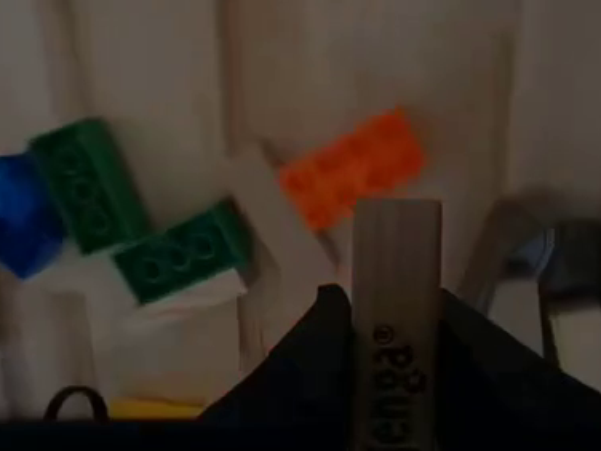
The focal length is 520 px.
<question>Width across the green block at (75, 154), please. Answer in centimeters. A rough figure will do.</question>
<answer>About 4 centimeters</answer>
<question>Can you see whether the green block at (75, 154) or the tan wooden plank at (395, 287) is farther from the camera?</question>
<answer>The green block</answer>
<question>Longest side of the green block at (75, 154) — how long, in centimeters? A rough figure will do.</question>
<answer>About 6 centimeters</answer>
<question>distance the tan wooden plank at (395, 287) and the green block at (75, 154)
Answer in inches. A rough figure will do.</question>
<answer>About 9 inches</answer>
